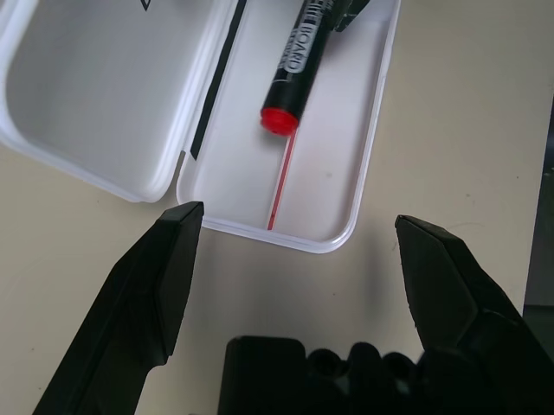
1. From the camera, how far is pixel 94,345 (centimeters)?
About 6.6 cm
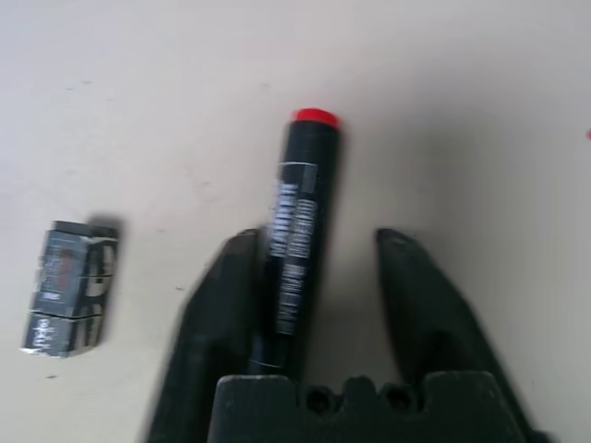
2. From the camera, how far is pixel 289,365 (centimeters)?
About 11.1 cm
